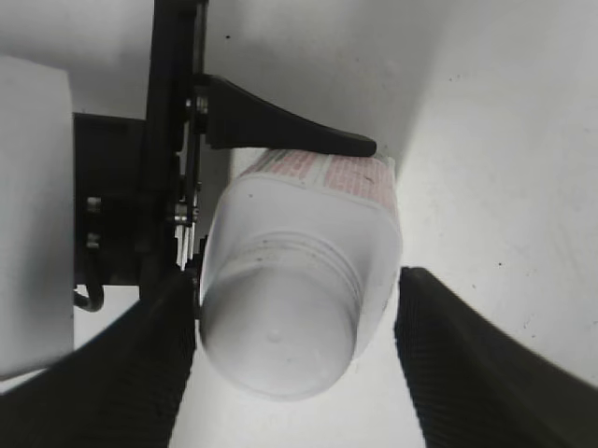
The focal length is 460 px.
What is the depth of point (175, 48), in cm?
16.3
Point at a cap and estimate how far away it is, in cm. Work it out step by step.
Location: (277, 342)
Opposite edges: (200, 325), (356, 325)
Span in pixels = 356 - 200 = 156 px
True span ~ 3.8 cm
Distance = focal length * true span / span in pixels = 460 * 3.8 / 156 = 11.2 cm
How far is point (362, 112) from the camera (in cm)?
21.1
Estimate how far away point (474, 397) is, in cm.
7.5
